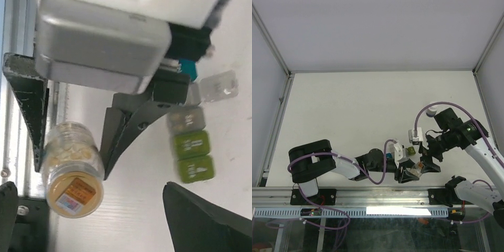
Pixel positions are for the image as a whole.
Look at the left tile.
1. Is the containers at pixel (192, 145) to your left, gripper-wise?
No
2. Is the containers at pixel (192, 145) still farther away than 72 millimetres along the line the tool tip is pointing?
Yes
